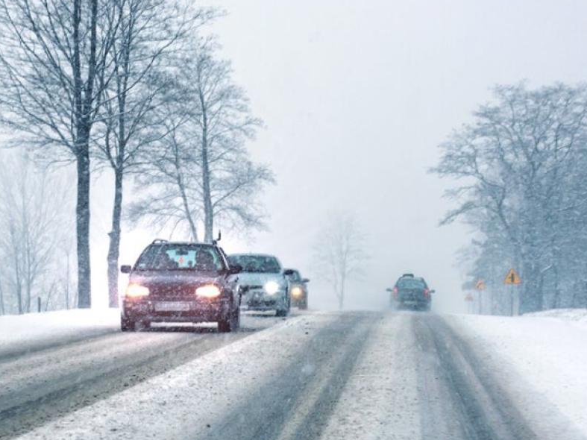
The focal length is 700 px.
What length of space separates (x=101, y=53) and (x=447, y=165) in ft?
71.2

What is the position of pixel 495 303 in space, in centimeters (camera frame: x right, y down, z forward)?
(1896, 789, 6635)

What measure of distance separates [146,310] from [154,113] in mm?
10972

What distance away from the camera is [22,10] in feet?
63.2

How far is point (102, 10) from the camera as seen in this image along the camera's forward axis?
67.1 feet

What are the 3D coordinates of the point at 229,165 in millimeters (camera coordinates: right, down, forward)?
(-3075, -2622, 33175)

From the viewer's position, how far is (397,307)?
3415 cm

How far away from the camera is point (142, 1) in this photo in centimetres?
2043

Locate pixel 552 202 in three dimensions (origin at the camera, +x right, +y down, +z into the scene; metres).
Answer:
(13.73, -0.93, 37.67)

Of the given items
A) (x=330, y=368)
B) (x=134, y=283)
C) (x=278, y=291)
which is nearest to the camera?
(x=330, y=368)

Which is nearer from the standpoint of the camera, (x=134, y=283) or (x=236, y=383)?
(x=236, y=383)

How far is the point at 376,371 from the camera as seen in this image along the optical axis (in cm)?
799

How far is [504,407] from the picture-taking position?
6.15m

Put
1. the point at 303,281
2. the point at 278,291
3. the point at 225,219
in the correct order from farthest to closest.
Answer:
1. the point at 225,219
2. the point at 303,281
3. the point at 278,291

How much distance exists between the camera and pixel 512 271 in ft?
94.9

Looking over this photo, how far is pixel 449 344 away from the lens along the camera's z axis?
1134 cm

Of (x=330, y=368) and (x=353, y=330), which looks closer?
(x=330, y=368)

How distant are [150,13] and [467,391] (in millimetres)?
16810

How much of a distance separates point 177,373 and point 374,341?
4.69 meters

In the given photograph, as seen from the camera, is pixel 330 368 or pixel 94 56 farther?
pixel 94 56

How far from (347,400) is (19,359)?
4.55 m

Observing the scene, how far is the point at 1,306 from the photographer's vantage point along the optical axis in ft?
144

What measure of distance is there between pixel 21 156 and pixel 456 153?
26.7m
